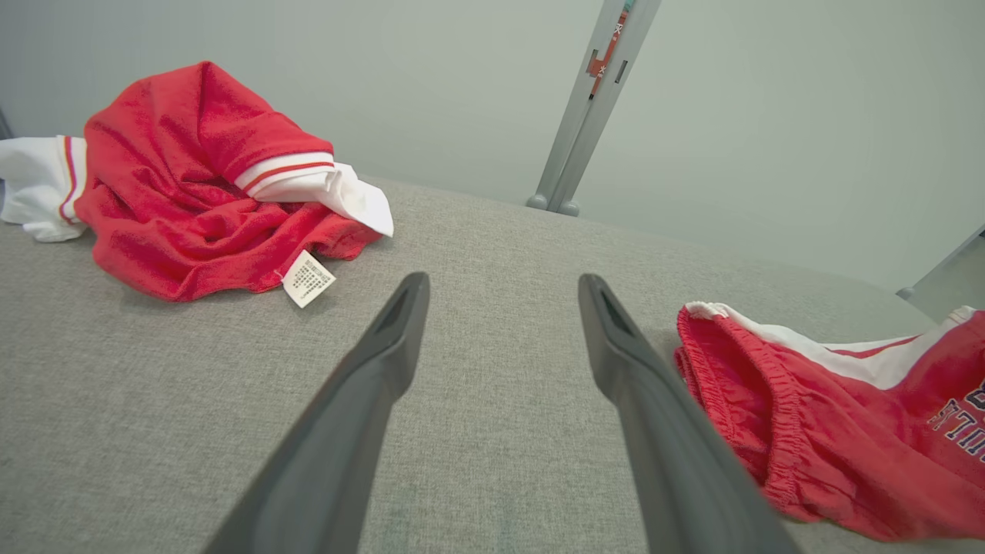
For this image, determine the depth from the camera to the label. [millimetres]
Approximately 225 mm

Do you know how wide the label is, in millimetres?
Approximately 26 mm

